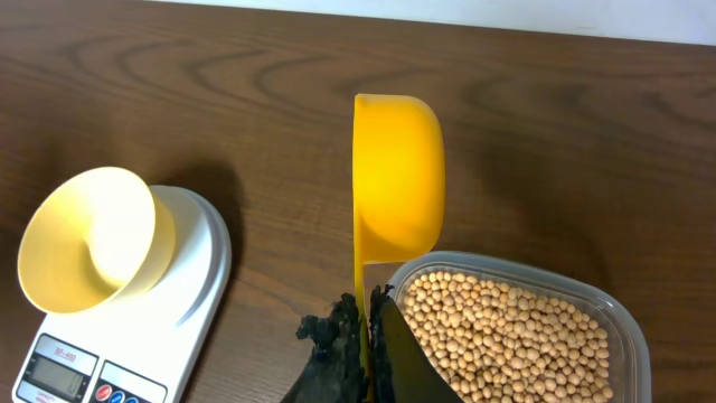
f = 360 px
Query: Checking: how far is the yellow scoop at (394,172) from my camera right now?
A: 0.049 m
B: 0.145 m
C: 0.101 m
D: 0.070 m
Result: C: 0.101 m
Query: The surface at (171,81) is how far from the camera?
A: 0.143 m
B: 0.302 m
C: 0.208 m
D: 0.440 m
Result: D: 0.440 m
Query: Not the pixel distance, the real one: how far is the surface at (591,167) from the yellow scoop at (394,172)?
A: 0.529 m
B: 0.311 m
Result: B: 0.311 m
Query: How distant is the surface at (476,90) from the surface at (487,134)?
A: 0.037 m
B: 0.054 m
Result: B: 0.054 m
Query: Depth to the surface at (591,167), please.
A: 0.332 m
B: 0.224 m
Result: A: 0.332 m
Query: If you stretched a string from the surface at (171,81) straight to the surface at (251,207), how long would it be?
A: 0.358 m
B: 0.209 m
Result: B: 0.209 m
